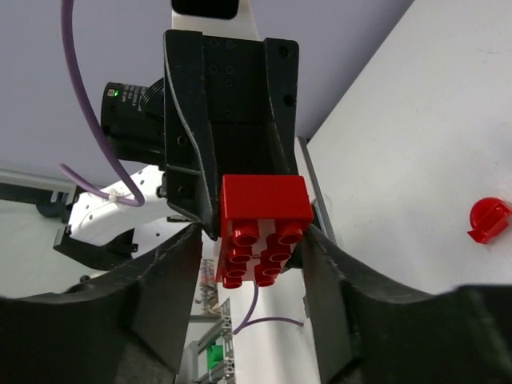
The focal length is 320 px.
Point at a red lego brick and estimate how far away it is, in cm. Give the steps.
Position in the image: (266, 208)
Edge pixels: (220, 230), (302, 233)
Span in the image = sqrt((302 - 220)**2 + (233 - 230)**2) = 82 px
Actual span ~ 3.0 cm
Distance from the camera = focal length * actual span / span in the image = 320 * 3.0 / 82 = 11.7 cm
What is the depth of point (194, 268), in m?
0.103
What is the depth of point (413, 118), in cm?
47.0
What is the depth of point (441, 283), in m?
0.383
